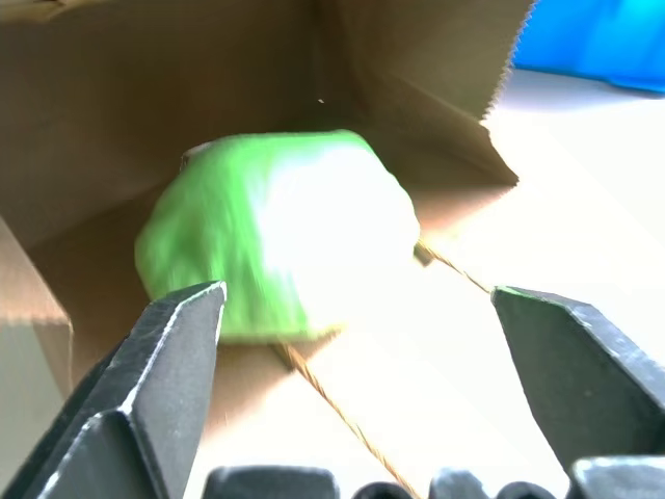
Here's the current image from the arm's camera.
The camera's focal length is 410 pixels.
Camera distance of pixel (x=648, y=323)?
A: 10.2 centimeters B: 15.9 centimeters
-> B
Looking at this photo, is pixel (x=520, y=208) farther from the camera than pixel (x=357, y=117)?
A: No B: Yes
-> A
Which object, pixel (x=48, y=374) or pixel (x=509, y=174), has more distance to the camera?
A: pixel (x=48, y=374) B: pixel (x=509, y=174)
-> B
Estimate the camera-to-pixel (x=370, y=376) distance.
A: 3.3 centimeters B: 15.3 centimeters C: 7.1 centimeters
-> B
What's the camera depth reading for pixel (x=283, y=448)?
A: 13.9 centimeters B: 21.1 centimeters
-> A
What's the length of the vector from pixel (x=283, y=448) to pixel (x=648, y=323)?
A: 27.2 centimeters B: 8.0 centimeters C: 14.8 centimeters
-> C
